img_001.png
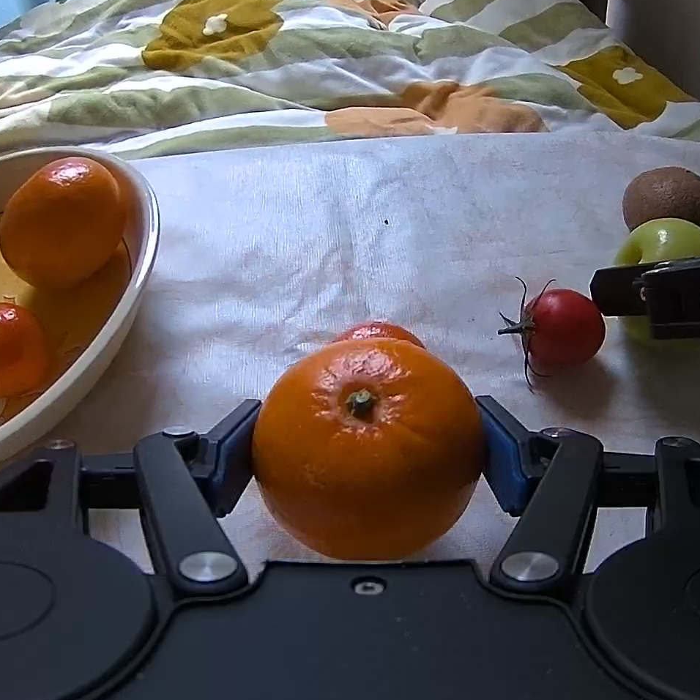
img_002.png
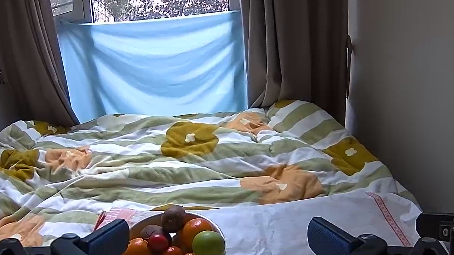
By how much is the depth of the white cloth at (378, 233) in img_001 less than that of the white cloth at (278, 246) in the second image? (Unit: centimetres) 23.5 centimeters
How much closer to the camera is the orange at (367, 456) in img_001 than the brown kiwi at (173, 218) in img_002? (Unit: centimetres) 38.4 centimeters
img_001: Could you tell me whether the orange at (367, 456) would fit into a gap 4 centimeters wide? No
